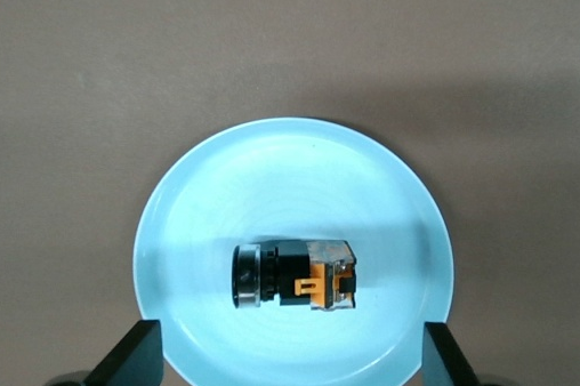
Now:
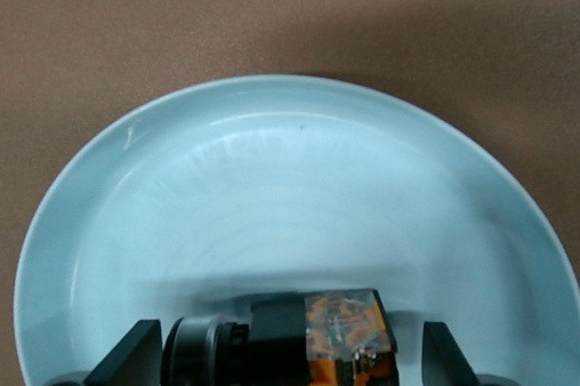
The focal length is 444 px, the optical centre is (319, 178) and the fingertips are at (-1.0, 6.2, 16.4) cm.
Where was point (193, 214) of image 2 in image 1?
[245, 189]
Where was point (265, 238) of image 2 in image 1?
[286, 206]
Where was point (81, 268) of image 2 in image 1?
[176, 218]
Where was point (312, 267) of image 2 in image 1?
[310, 225]
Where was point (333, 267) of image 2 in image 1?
[323, 226]
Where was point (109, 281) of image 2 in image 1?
[190, 227]
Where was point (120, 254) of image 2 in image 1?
[199, 210]
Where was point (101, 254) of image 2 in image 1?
[188, 210]
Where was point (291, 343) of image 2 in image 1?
[301, 257]
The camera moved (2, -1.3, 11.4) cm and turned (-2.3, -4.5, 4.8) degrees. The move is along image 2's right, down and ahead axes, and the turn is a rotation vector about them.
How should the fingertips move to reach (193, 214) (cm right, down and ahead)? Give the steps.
Match in image 1: (245, 189)
Lens distortion: small
With the camera's turn undone = (245, 189) rotated by (2.3, 4.5, -4.8) degrees = (281, 176)
Parallax in x = 281 - 193 = 88 px
Pixels from centre = 281 - 319 = -38 px
Depth = (focal length * move right - pixels from centre * move ahead) / parallax = (444 * 2 - (-38) * 11.4) / 88 = (888 - (-433.2)) / 88 = 1321.2 / 88 = 15.0 cm
Right of the camera = (x - centre x) * depth / focal length = (193 - 319) * 15.0 / 444 = -4.3 cm
Down from the camera = (y - centre y) * depth / focal length = (214 - 178) * 15.0 / 444 = 1.2 cm
From the fingertips = (right, down, depth) - fingertips = (-4.3, 1.2, 15.0) - (-1.0, 6.2, 16.4) = (-3.3, -5.0, -1.4) cm
Between the fingers? no
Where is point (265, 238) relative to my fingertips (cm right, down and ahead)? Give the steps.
Match in image 1: (286, 206)
Lens distortion: small
With the camera's turn undone = (286, 206) rotated by (2.3, 4.5, -4.8) degrees = (323, 189)
Parallax in x = 323 - 265 = 58 px
Pixels from centre = 323 - 319 = 4 px
Depth = (focal length * move right - pixels from centre * move ahead) / parallax = (444 * 2 - 4 * 11.4) / 58 = (888 - 45.6) / 58 = 842.4 / 58 = 14.5 cm
Right of the camera = (x - centre x) * depth / focal length = (265 - 319) * 14.5 / 444 = -1.8 cm
Down from the camera = (y - centre y) * depth / focal length = (238 - 178) * 14.5 / 444 = 2.0 cm
From the fingertips = (right, down, depth) - fingertips = (-1.8, 2.0, 14.5) - (-1.0, 6.2, 16.4) = (-0.8, -4.2, -1.9) cm
Between the fingers? no
